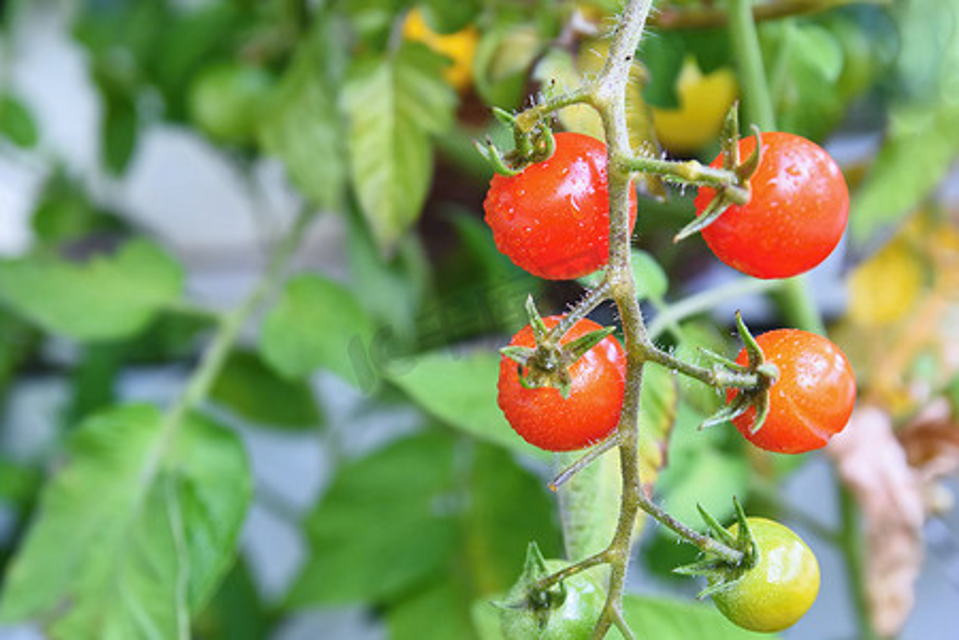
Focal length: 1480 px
**Question:** In this picture, how far from the camera is the tomato calyx at (x=736, y=169)?
**Answer:** about 239 mm

**Question:** Say the depth of the green sepal at (x=531, y=585).
**Answer:** about 254 mm

**Question:** Assess if point (x=717, y=481) is at a larger distance from the camera than the red cherry tomato at (x=781, y=210). Yes or no?
**Answer:** yes

**Question:** What's the distance from my viewpoint to the green cherry tomato at (x=772, y=581)?
**Answer:** about 246 mm

**Question:** Point (x=154, y=438) is how far from the camera?
**Answer:** about 459 mm

**Question:** camera to the green leaf at (x=395, y=135) distance pls
**Answer:** about 412 mm

**Question:** please estimate depth for point (x=876, y=498)
**Answer:** about 434 mm

**Question:** What's the camera's distance to point (x=491, y=62)?
**Answer:** about 384 mm

